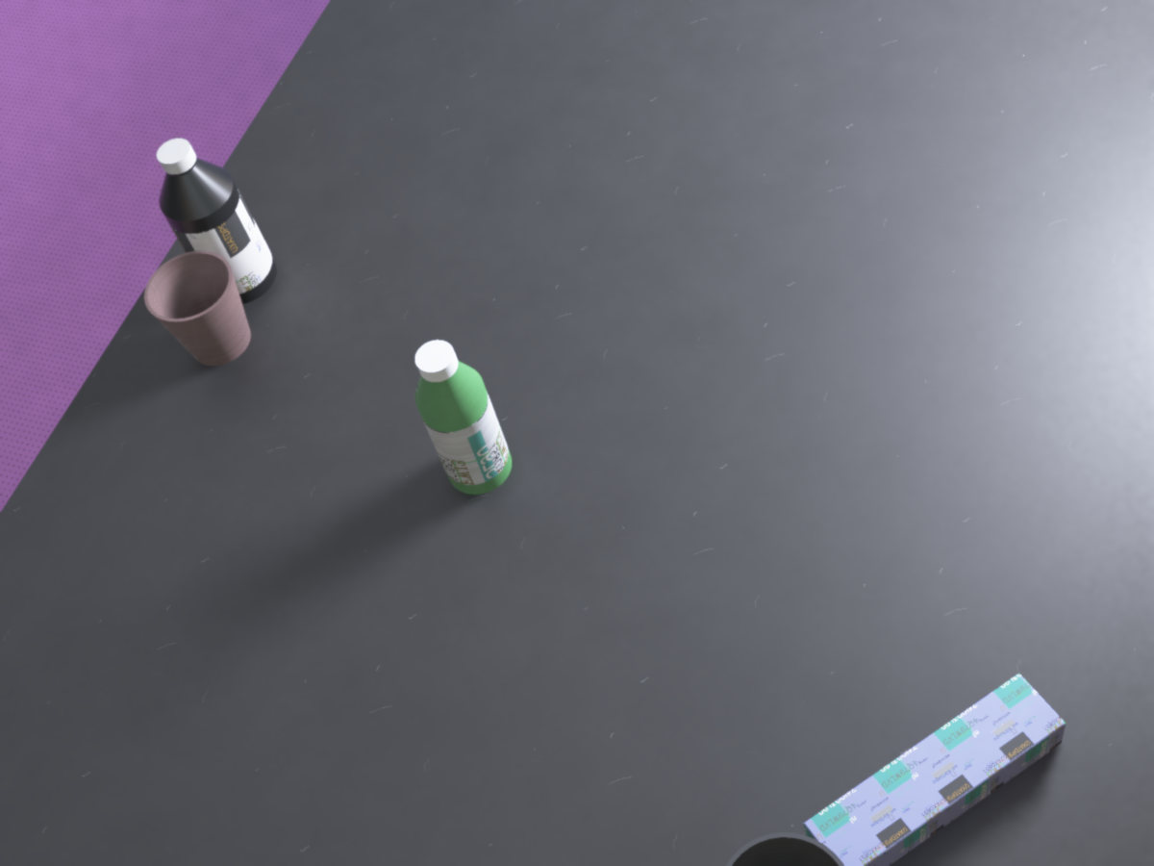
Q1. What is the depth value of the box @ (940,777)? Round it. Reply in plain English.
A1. The box @ (940,777) sits about 1.0 m away.

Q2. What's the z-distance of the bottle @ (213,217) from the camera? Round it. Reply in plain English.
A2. Close to 1.3 m.

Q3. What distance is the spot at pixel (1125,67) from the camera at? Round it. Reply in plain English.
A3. It's about 1.4 m away.

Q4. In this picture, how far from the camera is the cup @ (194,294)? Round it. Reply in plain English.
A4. 1.4 m, roughly.

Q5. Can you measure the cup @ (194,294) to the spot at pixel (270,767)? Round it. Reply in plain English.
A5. I get 0.5 m.

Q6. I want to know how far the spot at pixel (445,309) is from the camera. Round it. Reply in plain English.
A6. Its depth is about 1.4 m.

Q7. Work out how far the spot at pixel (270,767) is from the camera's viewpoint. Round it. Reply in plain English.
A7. 1.1 m from the camera.

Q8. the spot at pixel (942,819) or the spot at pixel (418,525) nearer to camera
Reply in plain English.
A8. Pretty sure it's the spot at pixel (942,819).

